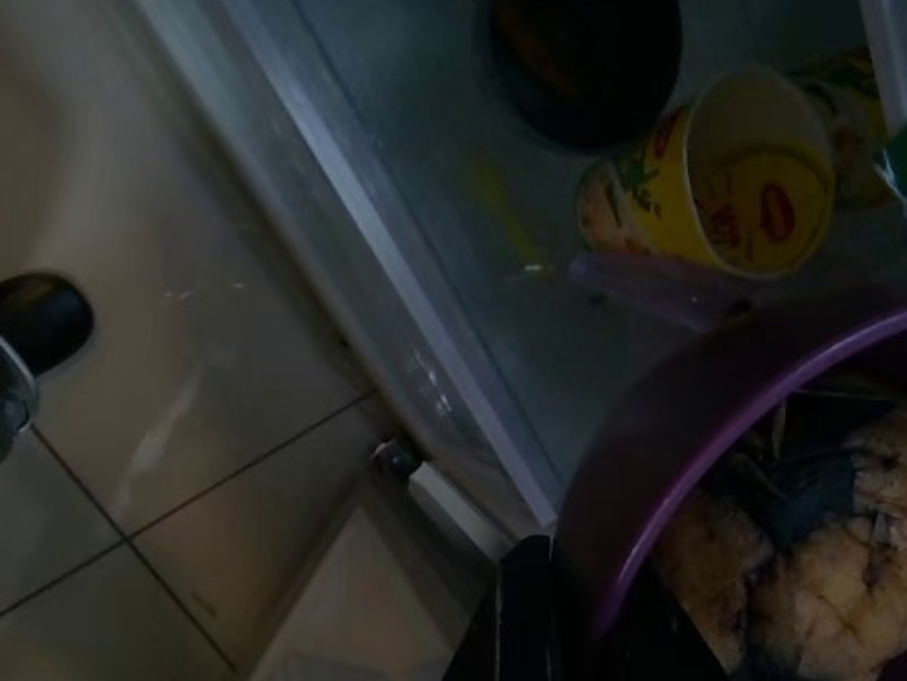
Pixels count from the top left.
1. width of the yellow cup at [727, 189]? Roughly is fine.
approx. 9cm
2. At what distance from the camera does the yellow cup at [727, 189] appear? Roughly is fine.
approx. 33cm
